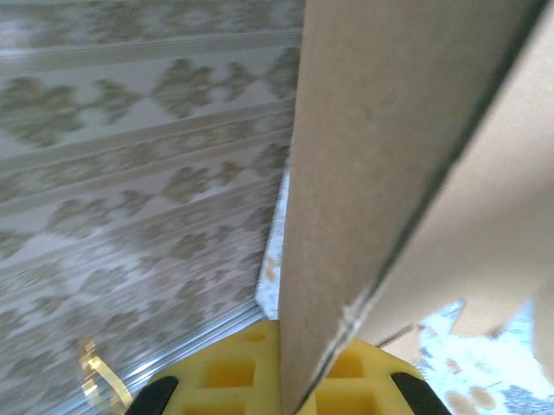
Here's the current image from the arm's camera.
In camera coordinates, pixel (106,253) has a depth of 458 millimeters.
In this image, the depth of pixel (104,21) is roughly 272 millimeters.
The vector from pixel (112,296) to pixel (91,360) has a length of 154 millimeters.
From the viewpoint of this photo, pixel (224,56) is 356 millimeters away.
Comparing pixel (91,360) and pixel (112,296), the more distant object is pixel (112,296).
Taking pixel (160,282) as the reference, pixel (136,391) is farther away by 148 millimeters.
